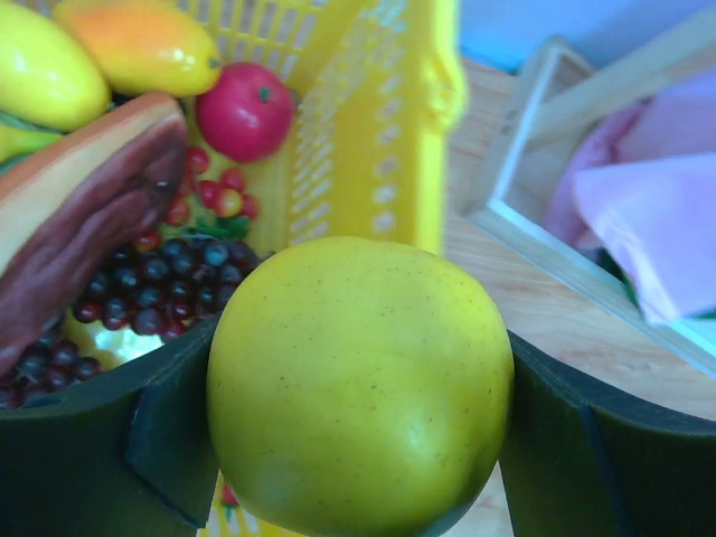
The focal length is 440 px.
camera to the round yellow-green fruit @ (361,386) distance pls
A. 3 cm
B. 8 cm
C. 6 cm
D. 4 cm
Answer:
B
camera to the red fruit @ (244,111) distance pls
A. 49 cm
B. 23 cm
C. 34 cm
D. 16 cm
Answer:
C
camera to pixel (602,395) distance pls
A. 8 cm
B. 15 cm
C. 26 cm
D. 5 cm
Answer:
A
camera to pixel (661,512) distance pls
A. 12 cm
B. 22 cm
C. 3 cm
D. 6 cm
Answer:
D
